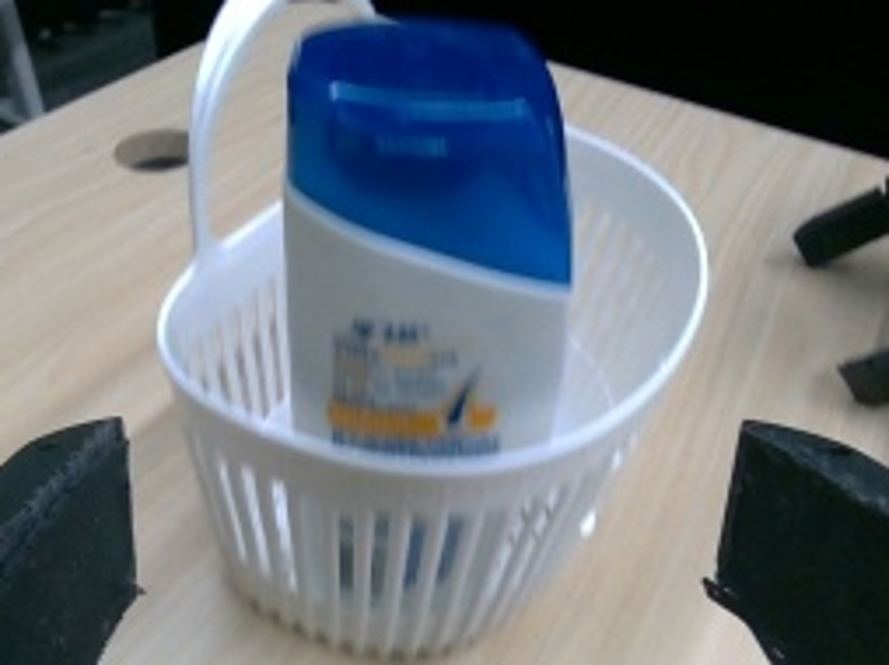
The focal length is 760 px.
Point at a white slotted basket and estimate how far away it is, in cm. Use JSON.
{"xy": [390, 551], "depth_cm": 17.6}
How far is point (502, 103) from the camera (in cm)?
12.8
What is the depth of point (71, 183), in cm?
39.7
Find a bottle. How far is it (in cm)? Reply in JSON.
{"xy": [425, 190], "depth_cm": 13.1}
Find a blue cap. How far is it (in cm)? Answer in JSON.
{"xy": [425, 110], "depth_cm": 12.6}
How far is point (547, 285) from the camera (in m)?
0.147
